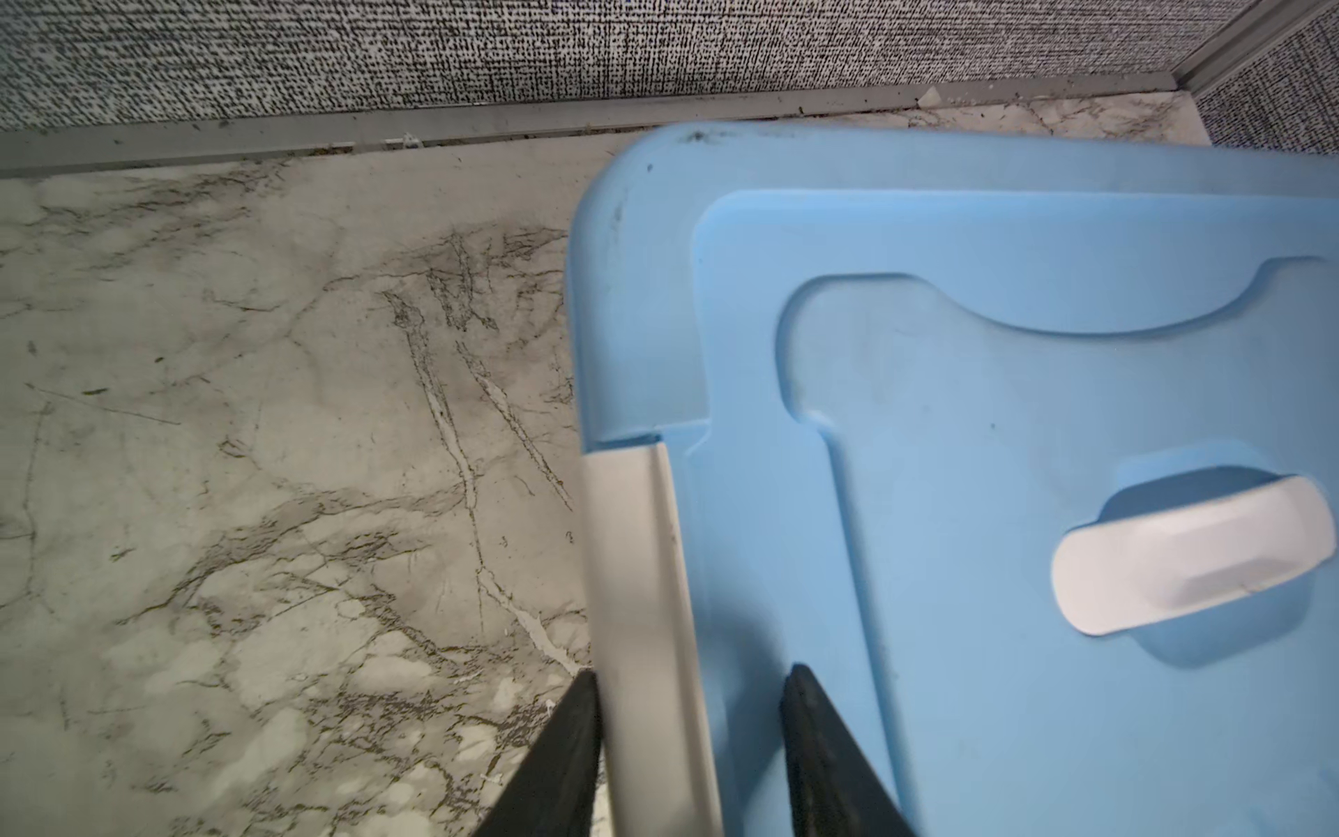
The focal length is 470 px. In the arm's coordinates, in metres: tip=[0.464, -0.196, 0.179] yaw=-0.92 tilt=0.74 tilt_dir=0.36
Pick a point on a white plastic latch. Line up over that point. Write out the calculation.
White plastic latch: at (636, 580)
Going straight down, the gripper lands at: (685, 700)
Gap right in the image ≈ -0.012 m
Gap up in the image ≈ 0.023 m
Image right, in the arm's axes = (cos(yaw), sin(yaw)) = (cos(-0.92), sin(-0.92)) = (0.606, -0.796)
Image up, in the arm's axes = (-sin(yaw), cos(yaw)) = (0.796, 0.606)
Move = gap right · image right + gap up · image up = -0.012 · (0.606, -0.796) + 0.023 · (0.796, 0.606) = (0.011, 0.023) m
Goal = tip + move = (0.464, -0.196) + (0.011, 0.023) = (0.475, -0.173) m
Distance to move = √(0.011² + 0.023²) = 0.025 m
Lined up before moving (within 0.02 m)? 0.025 ≥ 0.02, so no
